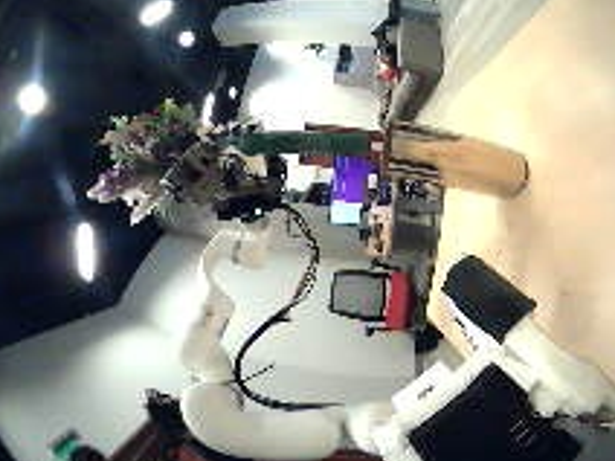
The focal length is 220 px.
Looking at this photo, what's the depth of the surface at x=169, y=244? The surface at x=169, y=244 sits about 3.06 m away.
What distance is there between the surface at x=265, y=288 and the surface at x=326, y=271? Close to 0.78 m.
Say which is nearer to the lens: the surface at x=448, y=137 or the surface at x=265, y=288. Should be the surface at x=448, y=137.
